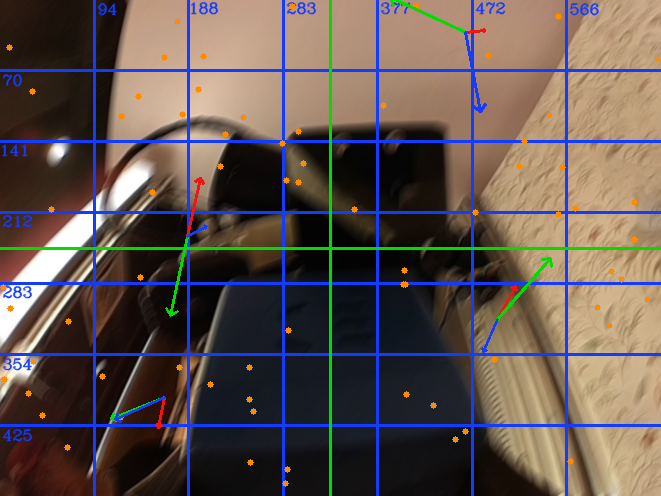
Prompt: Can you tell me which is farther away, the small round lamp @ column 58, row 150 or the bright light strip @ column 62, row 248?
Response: small round lamp

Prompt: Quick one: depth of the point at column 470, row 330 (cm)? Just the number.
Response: 62.8

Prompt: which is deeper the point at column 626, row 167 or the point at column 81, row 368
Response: point at column 81, row 368

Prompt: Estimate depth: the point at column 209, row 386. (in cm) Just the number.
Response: 6.5

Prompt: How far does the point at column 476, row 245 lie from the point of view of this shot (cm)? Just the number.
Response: 68.2

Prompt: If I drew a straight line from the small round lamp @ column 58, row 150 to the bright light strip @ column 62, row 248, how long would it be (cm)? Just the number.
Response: 206.3

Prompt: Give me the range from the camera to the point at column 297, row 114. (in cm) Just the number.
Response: 74.3

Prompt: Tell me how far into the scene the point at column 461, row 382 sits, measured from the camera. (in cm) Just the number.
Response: 6.5

